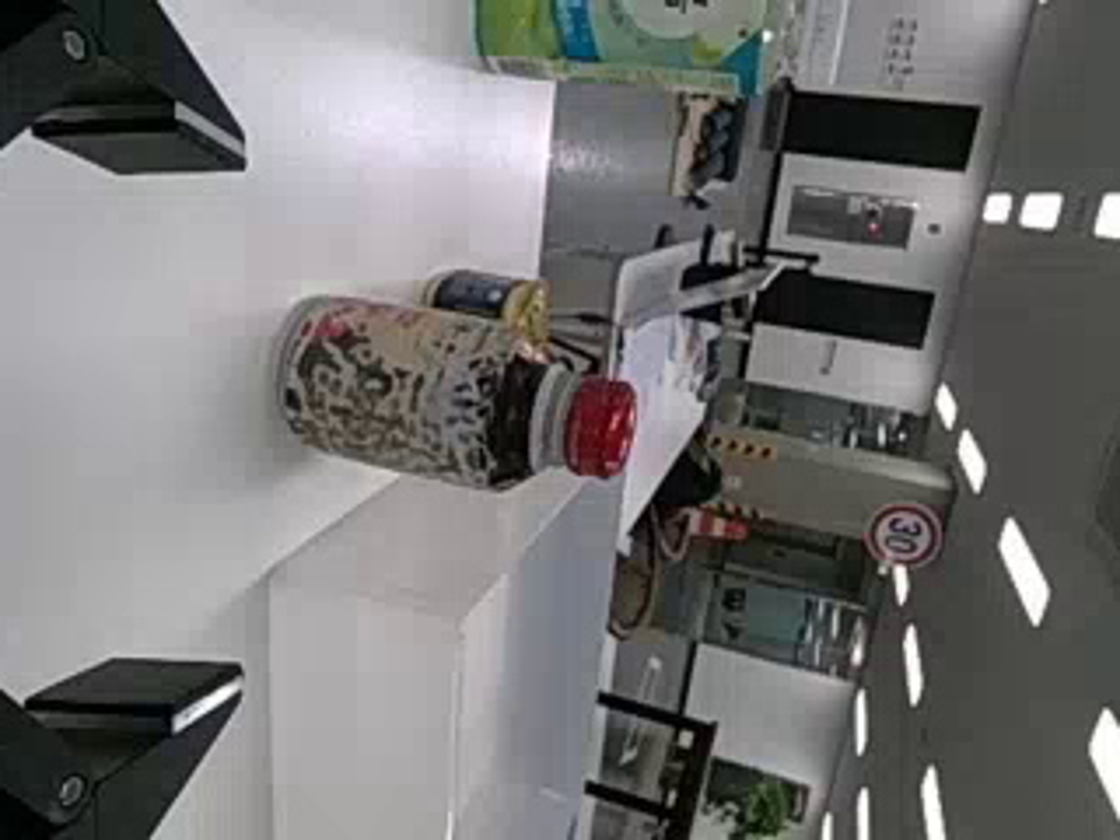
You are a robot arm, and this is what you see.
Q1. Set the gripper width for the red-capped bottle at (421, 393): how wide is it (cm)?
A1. 5.9 cm

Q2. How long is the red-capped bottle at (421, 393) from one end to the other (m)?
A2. 0.132 m

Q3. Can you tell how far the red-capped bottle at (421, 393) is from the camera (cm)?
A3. 26.7 cm

